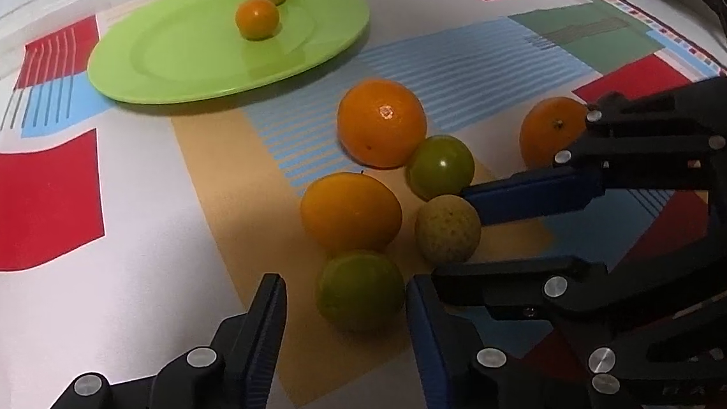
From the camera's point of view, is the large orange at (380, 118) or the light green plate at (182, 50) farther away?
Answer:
light green plate
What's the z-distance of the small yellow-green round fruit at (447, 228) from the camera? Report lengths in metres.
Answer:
0.133
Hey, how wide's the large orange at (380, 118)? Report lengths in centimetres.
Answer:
3.8
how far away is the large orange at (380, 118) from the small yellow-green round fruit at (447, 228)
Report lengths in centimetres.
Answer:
5.4
